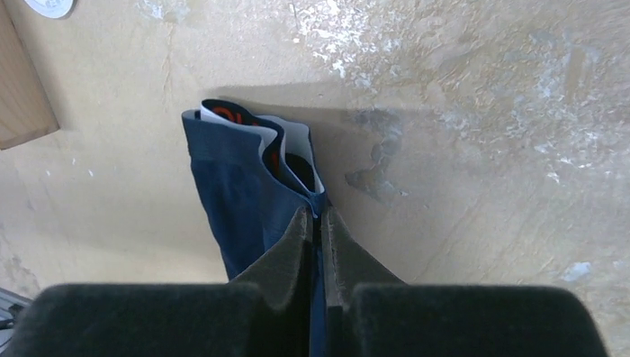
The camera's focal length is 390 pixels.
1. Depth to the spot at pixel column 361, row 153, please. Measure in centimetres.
21.9
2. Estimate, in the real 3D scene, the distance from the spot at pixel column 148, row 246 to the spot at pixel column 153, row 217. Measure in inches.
1.7
